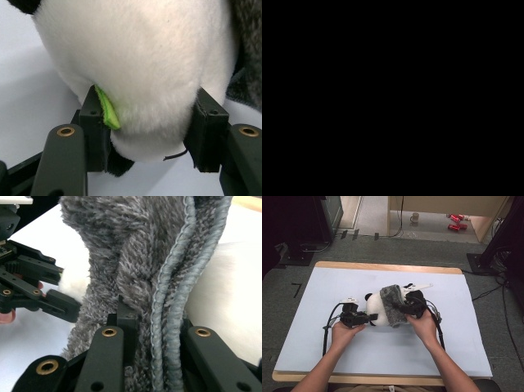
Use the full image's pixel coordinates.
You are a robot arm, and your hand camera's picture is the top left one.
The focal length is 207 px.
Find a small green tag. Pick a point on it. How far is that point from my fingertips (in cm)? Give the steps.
Where the fingertips would meet: at (143, 100), depth ≈ 11.4 cm
Small green tag: at (108, 109), depth ≈ 8.4 cm
Forward = object depth - fingertip depth = 8.4 - 11.4 = -3.0 cm
Right of the fingertips ≈ -1.7 cm
Down from the fingertips ≈ 0.2 cm
Distance = √(forward² + right² + down²) = √((-3.0)² + (-1.7)² + 0.2²) = 3.5 cm
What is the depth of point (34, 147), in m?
0.126
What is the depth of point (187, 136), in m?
0.090
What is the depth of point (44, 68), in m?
0.155
